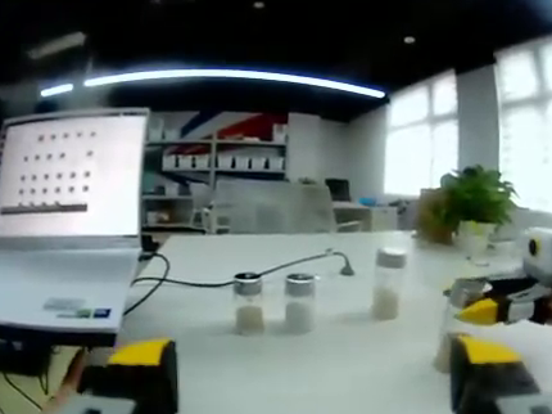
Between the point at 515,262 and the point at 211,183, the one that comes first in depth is the point at 515,262.
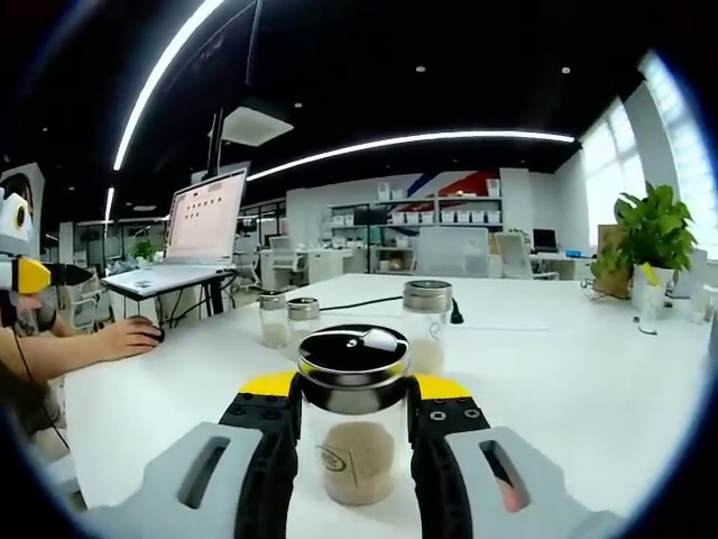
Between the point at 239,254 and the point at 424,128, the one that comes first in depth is the point at 239,254.
